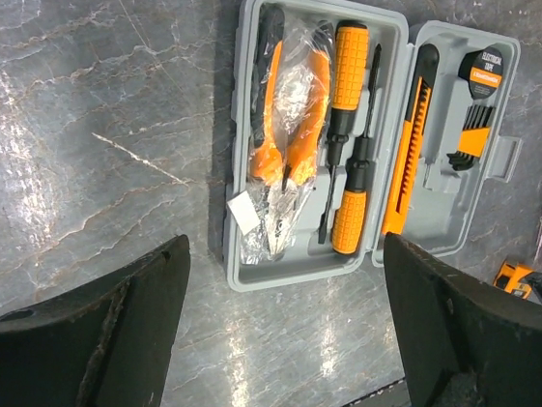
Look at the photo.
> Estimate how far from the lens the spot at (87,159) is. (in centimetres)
The spot at (87,159) sits about 22.5 centimetres away.
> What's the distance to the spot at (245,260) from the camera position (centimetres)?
Roughly 26.7 centimetres from the viewpoint.
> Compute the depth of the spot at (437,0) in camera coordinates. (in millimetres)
I'd say 281 millimetres.
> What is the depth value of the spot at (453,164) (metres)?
It's 0.338 metres away.
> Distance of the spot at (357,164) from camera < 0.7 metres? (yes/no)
yes
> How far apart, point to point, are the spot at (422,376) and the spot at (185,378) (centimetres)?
Best guess: 25.8 centimetres.
